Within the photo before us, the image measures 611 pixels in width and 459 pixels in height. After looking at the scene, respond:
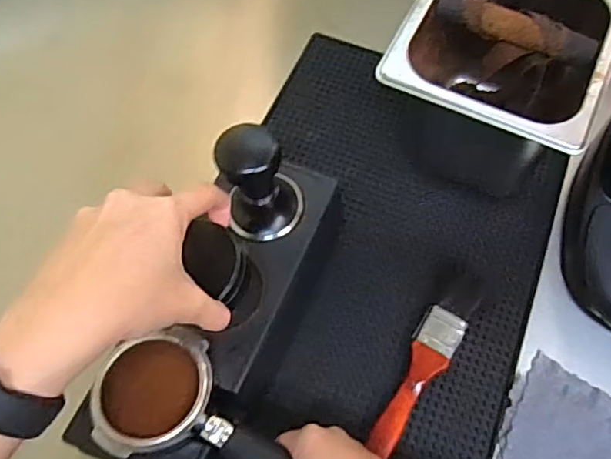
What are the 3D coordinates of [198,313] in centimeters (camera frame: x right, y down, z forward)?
(-5.5, 4.5, 32.5)

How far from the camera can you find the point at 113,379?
15.27 inches

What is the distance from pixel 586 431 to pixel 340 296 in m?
0.228

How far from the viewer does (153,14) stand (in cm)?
84.2

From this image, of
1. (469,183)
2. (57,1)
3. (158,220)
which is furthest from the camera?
(57,1)

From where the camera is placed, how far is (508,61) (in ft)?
1.496

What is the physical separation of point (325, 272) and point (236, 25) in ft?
1.578

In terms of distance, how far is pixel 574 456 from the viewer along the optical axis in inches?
17.10

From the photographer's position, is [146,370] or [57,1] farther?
[57,1]

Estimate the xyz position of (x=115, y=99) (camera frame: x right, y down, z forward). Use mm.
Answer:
(-263, -186, 872)

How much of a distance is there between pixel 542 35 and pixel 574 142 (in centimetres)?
10.4

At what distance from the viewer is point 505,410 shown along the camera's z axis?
1.484 ft

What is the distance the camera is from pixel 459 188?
539 millimetres

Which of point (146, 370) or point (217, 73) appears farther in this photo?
point (217, 73)

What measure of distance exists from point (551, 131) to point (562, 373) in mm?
206

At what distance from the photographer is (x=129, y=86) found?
874 mm

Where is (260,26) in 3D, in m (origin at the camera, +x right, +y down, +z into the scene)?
(-0.061, -0.293, 0.849)

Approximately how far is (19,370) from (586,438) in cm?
39.5

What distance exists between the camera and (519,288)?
493mm

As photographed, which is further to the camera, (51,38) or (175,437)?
(51,38)

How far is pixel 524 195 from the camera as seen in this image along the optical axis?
518 millimetres

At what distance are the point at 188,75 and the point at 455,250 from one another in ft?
1.746

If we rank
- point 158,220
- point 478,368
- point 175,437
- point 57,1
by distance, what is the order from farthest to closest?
point 57,1 → point 478,368 → point 175,437 → point 158,220
